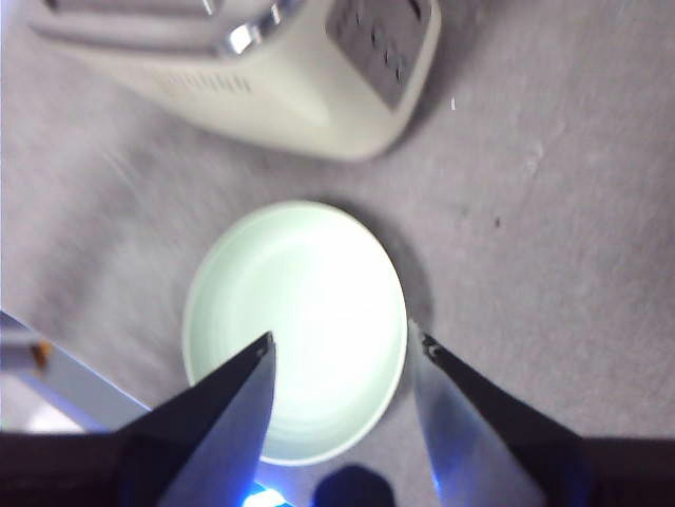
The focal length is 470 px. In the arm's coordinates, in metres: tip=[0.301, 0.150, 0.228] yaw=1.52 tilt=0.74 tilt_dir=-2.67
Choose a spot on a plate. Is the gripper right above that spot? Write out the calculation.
Plate: at (295, 327)
Going straight down, the gripper lands at: (474, 363)
Error right in the picture ≈ -0.144 m
Error up in the picture ≈ 0.028 m
Picture right, in the arm's axes = (cos(yaw), sin(yaw)) = (cos(1.52), sin(1.52)) = (0.051, 0.999)
Picture up, in the arm's axes = (-sin(yaw), cos(yaw)) = (-0.999, 0.051)
Move = error right · picture right + error up · picture up = -0.144 · (0.051, 0.999) + 0.028 · (-0.999, 0.051) = (-0.035, -0.142) m
New position = tip + move = (0.301, 0.150) + (-0.035, -0.142) = (0.266, 0.008) m
Length of the move = √((-0.035)² + (-0.142)²) = 0.146 m
Lined up (within 0.02 m)? 0.146 ≥ 0.02, so no
